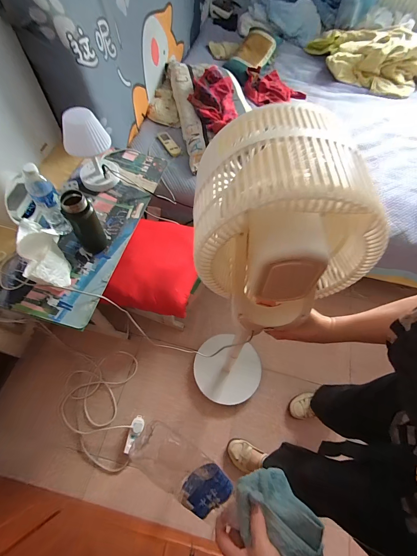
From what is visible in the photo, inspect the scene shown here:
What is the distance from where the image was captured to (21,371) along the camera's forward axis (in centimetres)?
105.6

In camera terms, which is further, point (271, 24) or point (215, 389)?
point (271, 24)

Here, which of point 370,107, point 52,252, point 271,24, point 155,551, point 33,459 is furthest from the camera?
point 271,24

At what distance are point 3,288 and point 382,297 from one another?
1.577 metres

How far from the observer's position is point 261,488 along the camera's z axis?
41.1 centimetres

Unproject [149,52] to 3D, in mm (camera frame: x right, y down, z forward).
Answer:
(-273, -1038, 1224)

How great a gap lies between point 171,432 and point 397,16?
2.544m

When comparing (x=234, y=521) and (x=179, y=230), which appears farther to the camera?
(x=179, y=230)

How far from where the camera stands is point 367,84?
5.038ft

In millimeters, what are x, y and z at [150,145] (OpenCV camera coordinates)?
(-258, -585, 1171)

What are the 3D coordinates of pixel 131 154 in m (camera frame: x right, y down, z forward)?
(-0.287, -0.462, 0.991)

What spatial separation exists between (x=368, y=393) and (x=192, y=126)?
117.4cm

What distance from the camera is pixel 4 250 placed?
75.2 cm

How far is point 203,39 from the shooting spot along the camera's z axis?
1.667m

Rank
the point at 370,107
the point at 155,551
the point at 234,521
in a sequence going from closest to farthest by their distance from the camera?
the point at 234,521 → the point at 155,551 → the point at 370,107

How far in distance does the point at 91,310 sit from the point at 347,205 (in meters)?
0.654

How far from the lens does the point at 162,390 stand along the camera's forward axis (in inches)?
42.84

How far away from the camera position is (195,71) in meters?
1.253

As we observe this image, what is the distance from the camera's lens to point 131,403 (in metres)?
1.087

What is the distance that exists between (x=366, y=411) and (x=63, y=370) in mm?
1104

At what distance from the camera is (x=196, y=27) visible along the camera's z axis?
1600 mm

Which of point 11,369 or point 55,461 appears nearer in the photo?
point 55,461

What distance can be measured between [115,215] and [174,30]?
3.807 feet
